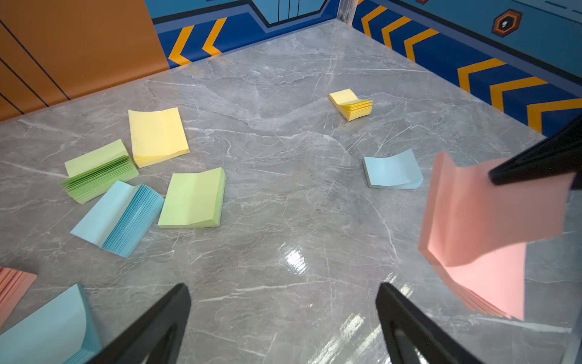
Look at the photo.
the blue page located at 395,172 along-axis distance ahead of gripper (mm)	232
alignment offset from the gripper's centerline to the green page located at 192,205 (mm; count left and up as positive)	[+123, -65]
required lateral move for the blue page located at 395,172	right
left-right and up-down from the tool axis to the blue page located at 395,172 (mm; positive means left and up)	[-176, -51]
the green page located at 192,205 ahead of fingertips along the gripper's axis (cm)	16.6
